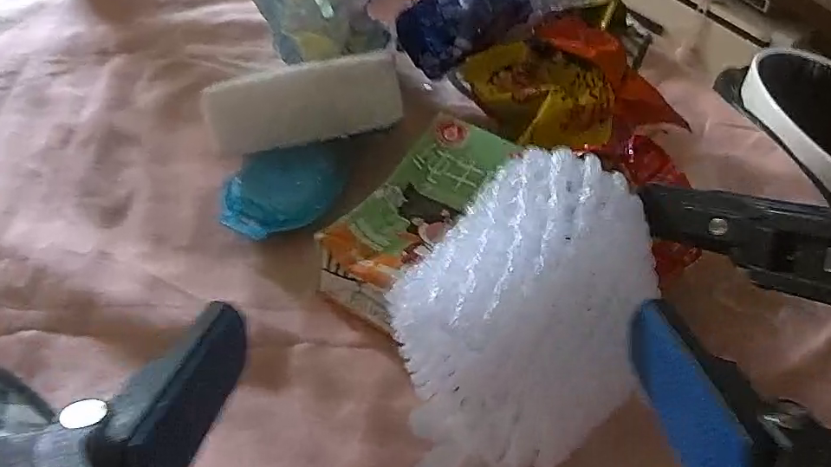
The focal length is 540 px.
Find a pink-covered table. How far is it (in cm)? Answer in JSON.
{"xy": [27, 145], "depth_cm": 21.2}
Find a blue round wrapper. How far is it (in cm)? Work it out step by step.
Location: (283, 188)
Edges: (221, 204), (349, 179)
Span in the image = √((349 − 221)² + (204 − 179)²) = 130 px
Actual span ≈ 5.3 cm
Depth = focal length × actual span ÷ span in the image = 540 × 5.3 ÷ 130 = 22.0 cm
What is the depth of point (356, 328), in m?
0.17
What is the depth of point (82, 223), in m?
0.18
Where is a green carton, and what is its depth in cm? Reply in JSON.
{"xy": [408, 223], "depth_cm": 18.1}
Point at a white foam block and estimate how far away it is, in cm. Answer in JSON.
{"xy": [304, 106], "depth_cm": 20.1}
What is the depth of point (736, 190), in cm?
25.3
